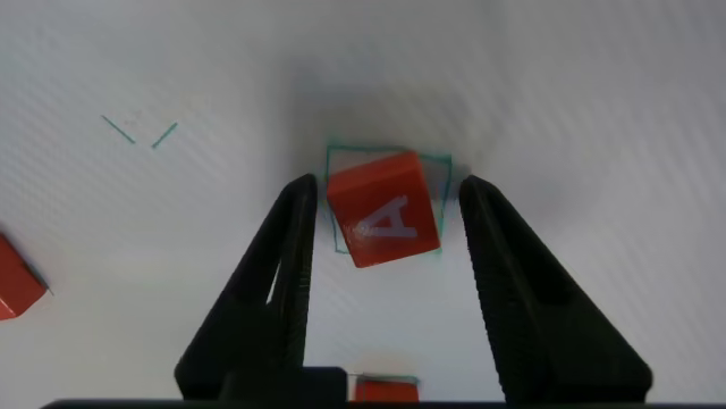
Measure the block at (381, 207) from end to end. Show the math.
Physical size ≈ 3.2 cm
Edge pixels: (369, 163), (395, 258)
Size in the image = √((395 - 369)² + (258 - 163)²) = 98 px
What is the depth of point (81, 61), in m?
0.105
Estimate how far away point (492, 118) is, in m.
0.111
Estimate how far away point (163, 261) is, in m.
0.140
